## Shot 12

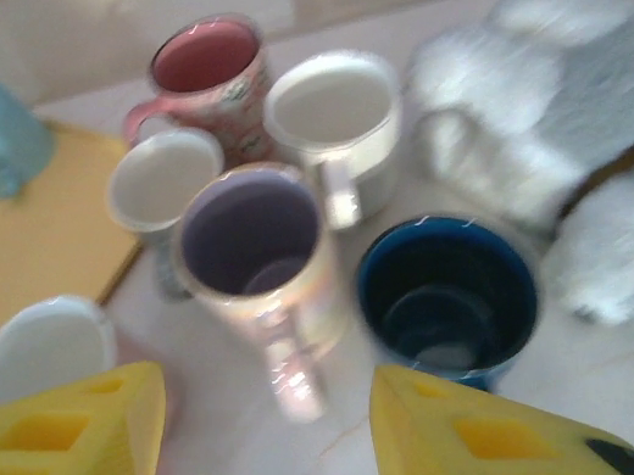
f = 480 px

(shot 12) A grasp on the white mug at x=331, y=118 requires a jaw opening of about 7.2 cm.
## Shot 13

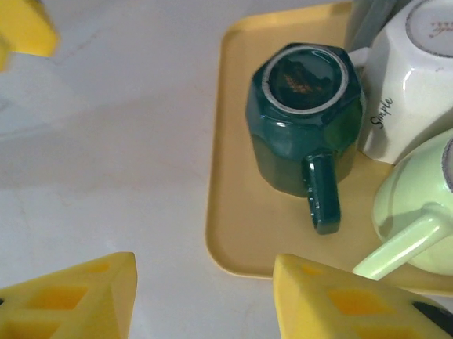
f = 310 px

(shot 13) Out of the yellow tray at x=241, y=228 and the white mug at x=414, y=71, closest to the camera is the white mug.
